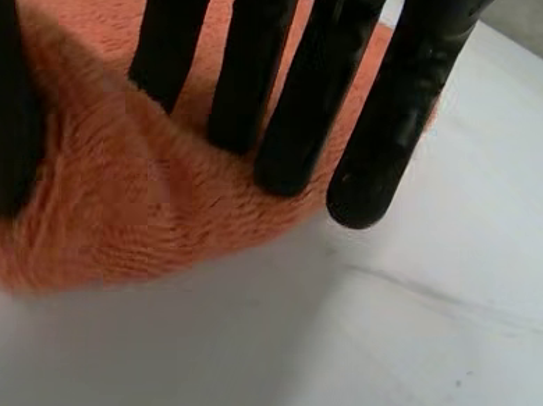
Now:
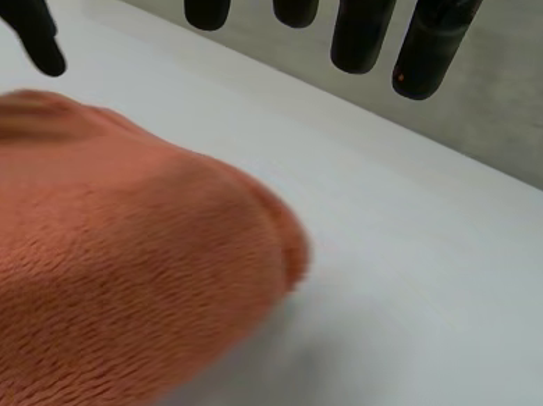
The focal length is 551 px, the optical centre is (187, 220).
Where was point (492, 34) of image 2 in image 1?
out of view
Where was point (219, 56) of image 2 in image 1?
out of view
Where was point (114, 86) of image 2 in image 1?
out of view
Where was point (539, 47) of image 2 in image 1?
out of view
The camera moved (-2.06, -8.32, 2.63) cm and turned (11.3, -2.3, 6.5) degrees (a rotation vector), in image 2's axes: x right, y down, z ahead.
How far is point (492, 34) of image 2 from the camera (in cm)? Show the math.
In image 1: out of view, so can't triangulate
Depth by eye ≈ 55.0 cm
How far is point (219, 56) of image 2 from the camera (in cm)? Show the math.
In image 1: out of view, so can't triangulate
Depth by eye ≈ 68.9 cm
